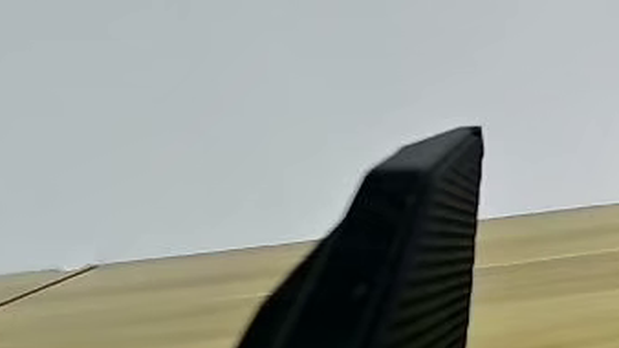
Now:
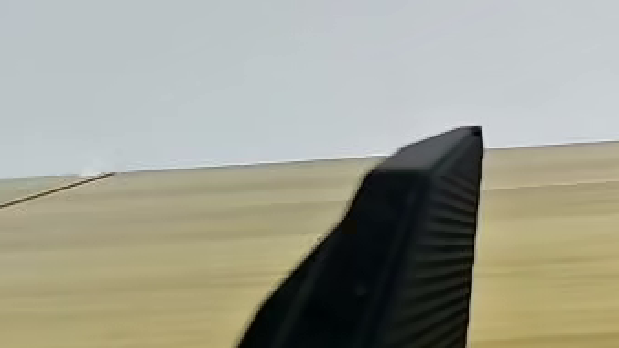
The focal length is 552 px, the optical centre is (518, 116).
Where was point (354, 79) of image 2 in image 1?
[339, 164]
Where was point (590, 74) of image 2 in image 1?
[564, 148]
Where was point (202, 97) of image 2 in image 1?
[189, 189]
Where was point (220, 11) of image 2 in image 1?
[208, 106]
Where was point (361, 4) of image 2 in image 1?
[344, 94]
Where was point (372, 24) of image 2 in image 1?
[355, 112]
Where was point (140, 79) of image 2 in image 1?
[127, 174]
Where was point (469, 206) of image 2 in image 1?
on the gripper
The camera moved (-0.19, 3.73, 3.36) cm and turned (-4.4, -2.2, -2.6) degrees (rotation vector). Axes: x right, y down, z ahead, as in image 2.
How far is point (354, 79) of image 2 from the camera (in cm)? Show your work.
Same point in image 1: (339, 164)
Lens distortion: small
Without the rotation = (339, 164) rotated by (4.4, 2.2, 2.6) degrees = (362, 114)
Disparity in y = 114 - 79 = 35 px
Pixels from centre = 114 - 116 = -2 px
Depth = (focal length * move down - pixels from centre * move ahead) / disparity = (552 * 3.73 - (-2) * 3.36) / 35 = (2058.96 - (-6.72)) / 35 = 2065.68 / 35 = 59.0 cm
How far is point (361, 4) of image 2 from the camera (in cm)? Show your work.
Same point in image 1: (344, 94)
Lens distortion: small
Without the rotation = (344, 94) rotated by (4.4, 2.2, 2.6) degrees = (368, 44)
Disparity in y = 44 - 4 = 40 px
Pixels from centre = 44 - 116 = -72 px
Depth = (focal length * move down - pixels from centre * move ahead) / disparity = (552 * 3.73 - (-72) * 3.36) / 40 = (2058.96 - (-241.92)) / 40 = 2300.88 / 40 = 57.5 cm
